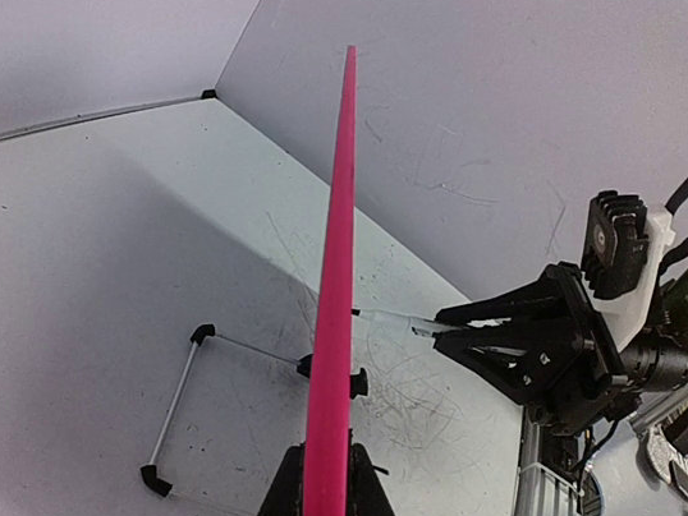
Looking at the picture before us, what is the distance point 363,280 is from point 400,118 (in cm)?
27.3

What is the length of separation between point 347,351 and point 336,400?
0.011 meters

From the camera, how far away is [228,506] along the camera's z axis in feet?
0.911

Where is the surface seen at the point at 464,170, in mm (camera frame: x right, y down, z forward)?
(191, -136, 658)

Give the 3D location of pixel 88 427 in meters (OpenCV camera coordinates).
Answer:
(-0.181, 0.123, 0.259)

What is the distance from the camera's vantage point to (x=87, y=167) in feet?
1.427

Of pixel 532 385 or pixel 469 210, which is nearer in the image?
pixel 532 385

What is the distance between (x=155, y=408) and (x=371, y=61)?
22.84 inches

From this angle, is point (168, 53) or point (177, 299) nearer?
point (177, 299)

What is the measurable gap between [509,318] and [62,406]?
319 millimetres

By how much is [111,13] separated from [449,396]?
635 mm

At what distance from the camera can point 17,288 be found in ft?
0.956

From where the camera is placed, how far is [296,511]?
2.63 inches

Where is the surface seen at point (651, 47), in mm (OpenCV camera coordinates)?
(456, -301, 477)

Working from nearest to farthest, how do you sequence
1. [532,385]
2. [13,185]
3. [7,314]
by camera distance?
[532,385] → [7,314] → [13,185]

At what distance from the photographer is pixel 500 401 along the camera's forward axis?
546mm

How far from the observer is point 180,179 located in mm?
518

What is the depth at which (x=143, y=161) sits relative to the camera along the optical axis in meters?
0.500

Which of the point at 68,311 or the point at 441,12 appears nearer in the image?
the point at 68,311

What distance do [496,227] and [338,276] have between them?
0.630 metres

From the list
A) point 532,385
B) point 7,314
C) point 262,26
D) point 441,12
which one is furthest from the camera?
point 262,26

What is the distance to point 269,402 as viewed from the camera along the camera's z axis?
0.366 meters

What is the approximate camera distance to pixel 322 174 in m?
0.749
